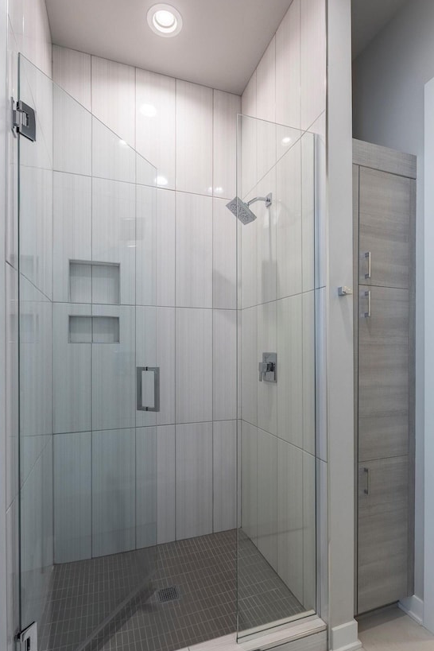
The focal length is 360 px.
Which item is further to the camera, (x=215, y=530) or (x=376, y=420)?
(x=215, y=530)

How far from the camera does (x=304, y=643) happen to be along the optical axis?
134 centimetres

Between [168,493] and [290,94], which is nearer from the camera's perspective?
[290,94]

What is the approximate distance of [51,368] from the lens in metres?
1.34

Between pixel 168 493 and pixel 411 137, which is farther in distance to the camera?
pixel 168 493

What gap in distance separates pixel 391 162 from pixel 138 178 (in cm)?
111

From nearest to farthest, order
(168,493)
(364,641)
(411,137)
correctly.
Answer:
1. (364,641)
2. (411,137)
3. (168,493)

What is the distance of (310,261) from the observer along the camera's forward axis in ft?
4.95

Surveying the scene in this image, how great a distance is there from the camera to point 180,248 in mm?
2208

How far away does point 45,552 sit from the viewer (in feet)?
4.15

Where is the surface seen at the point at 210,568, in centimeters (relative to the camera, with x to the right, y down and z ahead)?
(-3, 125, 184)

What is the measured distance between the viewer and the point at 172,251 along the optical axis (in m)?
2.19

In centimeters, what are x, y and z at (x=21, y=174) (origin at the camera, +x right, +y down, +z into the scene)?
(-57, -44, 111)

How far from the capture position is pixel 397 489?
5.17 ft

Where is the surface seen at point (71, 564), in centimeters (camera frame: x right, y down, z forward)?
(-54, 90, 136)

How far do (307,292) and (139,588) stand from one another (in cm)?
147

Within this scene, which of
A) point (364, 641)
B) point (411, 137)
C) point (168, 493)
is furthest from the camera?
point (168, 493)

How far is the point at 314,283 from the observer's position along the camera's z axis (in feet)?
4.92

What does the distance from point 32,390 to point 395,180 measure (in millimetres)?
1684

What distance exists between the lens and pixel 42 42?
5.54 feet

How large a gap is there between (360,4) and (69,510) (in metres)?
2.61

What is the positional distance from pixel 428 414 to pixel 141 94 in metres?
2.26

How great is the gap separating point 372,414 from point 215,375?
100cm
